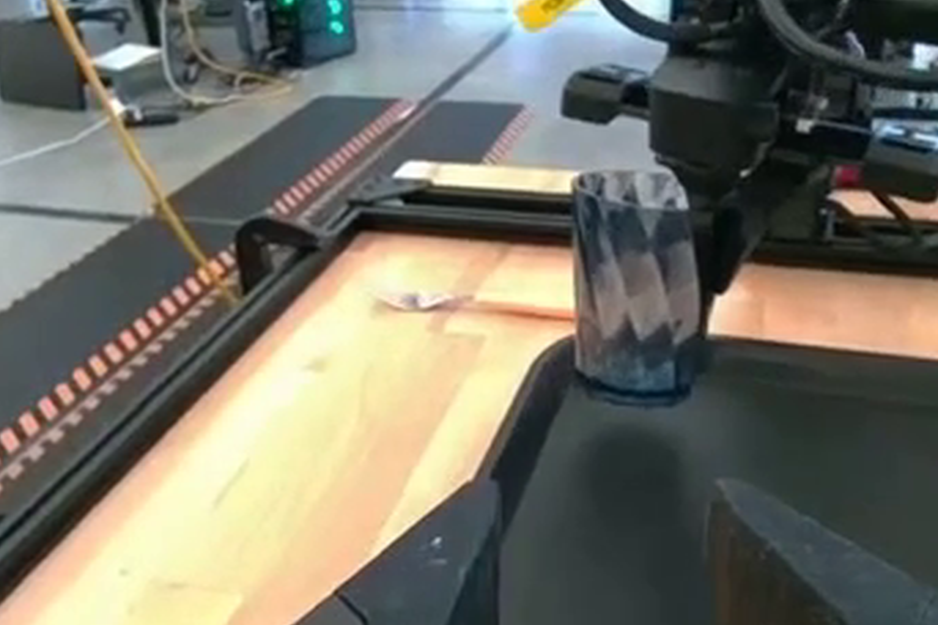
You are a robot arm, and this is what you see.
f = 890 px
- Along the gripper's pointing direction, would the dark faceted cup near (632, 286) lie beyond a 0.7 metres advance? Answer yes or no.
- No.
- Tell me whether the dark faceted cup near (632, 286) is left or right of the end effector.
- Right.
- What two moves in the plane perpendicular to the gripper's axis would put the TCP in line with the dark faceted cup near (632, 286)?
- Right 0.046 metres, down 0.055 metres.
